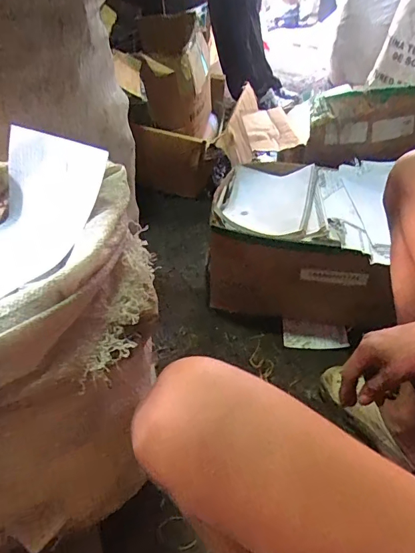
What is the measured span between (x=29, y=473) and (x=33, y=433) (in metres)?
0.05

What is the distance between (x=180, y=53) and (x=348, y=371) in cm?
93.1

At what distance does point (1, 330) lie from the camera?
1.111 feet

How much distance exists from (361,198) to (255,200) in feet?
0.73

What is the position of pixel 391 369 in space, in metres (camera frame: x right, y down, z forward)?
(0.214, 0.108, 0.510)

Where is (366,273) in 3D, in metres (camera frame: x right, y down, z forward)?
(0.309, -0.006, 0.853)

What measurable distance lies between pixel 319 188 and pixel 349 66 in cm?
103.3

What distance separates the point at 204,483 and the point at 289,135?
0.96 metres

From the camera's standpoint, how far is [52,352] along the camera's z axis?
371 mm

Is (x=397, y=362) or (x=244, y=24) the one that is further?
(x=244, y=24)

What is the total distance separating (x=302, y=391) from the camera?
87.0 cm

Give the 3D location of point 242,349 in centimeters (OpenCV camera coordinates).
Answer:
(7.5, 15.8, 95.0)

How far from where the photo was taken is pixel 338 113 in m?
1.01

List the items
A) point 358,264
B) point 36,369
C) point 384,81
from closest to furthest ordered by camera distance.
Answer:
point 36,369 < point 358,264 < point 384,81

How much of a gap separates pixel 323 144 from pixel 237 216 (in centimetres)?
27.0

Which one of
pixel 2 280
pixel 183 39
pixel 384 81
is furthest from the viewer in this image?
pixel 384 81

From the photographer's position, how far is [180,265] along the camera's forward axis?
112.8cm

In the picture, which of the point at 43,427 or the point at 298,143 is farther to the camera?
the point at 298,143

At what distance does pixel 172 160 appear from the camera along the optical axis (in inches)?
47.58

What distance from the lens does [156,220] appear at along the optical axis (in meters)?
1.25

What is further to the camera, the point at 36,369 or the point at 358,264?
the point at 358,264

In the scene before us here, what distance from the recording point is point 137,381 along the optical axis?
524mm

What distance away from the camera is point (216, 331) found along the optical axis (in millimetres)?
967
